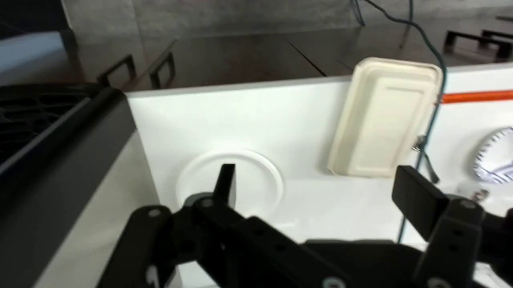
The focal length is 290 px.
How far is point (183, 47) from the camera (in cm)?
108.1
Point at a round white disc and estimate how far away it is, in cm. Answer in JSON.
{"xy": [257, 184], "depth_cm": 63.5}
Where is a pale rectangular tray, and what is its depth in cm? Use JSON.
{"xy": [387, 128], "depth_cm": 51.5}
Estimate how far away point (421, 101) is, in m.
0.499
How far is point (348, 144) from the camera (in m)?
0.536
